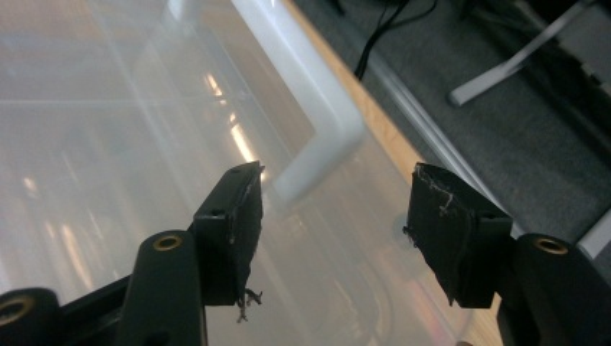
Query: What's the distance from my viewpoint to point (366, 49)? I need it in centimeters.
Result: 127.5cm
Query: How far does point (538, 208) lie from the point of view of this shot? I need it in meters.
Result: 1.191m
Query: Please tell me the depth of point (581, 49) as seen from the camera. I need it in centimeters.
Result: 115.8cm
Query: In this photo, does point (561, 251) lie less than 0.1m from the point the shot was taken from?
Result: Yes
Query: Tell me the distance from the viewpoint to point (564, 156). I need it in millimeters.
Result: 1315mm
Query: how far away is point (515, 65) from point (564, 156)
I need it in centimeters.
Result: 43.8cm
